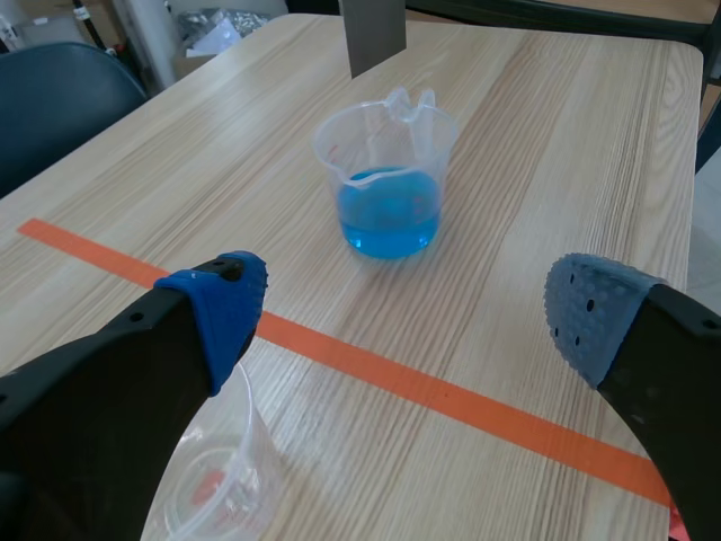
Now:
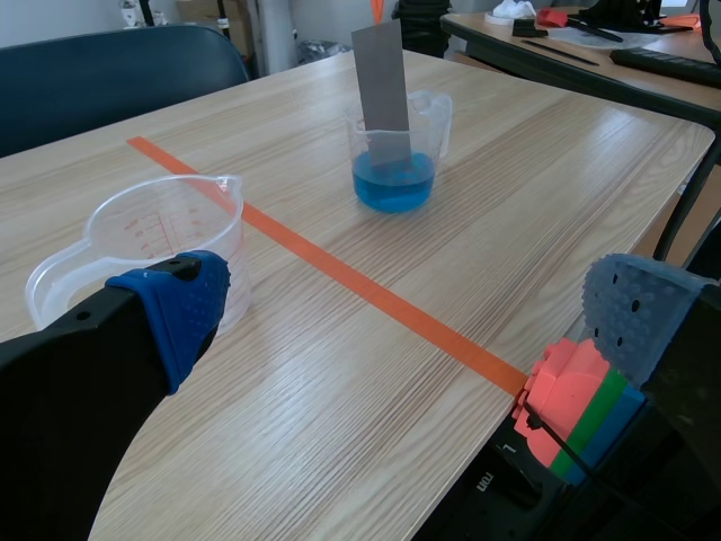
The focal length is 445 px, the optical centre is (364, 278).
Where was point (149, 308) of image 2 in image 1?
on the gripper
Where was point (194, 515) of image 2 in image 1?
out of view
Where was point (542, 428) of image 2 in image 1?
out of view
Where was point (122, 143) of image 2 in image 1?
[14, 234]
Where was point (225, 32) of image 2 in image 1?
[88, 24]
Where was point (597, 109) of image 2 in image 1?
[565, 49]
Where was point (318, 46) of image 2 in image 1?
[199, 16]
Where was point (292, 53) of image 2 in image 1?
[172, 30]
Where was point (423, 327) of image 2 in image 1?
[511, 429]
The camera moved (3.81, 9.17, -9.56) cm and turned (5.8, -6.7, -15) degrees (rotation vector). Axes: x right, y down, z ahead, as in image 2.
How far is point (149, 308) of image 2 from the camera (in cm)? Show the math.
In image 1: it moves with the camera, so can't triangulate
Depth by eye ≈ 8.5 cm
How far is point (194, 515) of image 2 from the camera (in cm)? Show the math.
In image 1: out of view, so can't triangulate
Depth by eye ≈ 22.0 cm
